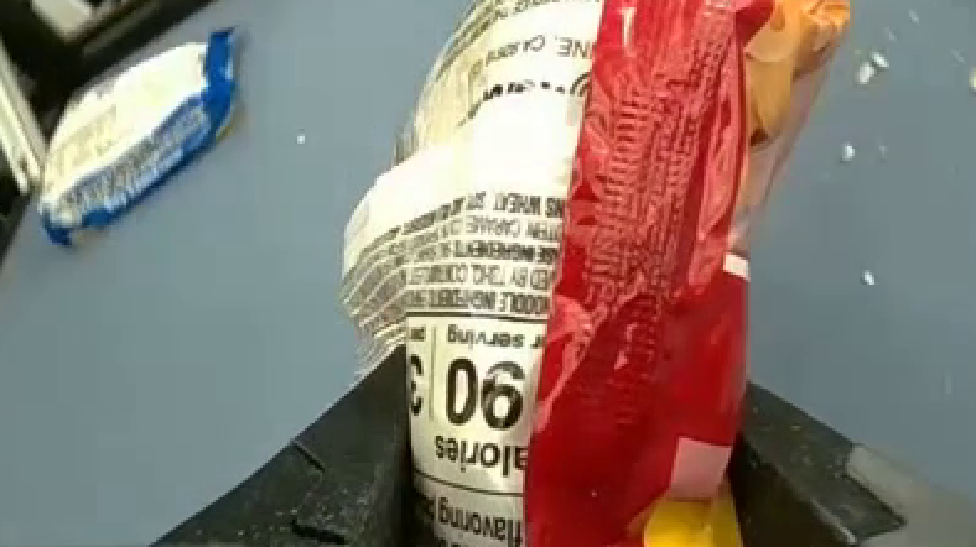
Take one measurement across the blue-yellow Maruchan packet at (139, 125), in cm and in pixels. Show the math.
Real size ≈ 13.1 cm
Opposite edges: (41, 199), (231, 57)
Size in the image = √((231 - 41)² + (199 - 57)²) = 237 px
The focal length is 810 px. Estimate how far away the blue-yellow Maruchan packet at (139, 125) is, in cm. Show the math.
Distance = focal length × real size / size in the image = 810 × 13.1 / 237 = 44.8 cm
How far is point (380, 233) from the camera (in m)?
0.094
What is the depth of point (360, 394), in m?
0.087
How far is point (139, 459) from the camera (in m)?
0.295
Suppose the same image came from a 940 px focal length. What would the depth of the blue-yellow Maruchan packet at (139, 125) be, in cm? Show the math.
Distance = focal length × real size / size in the image = 940 × 13.1 / 237 = 52.0 cm
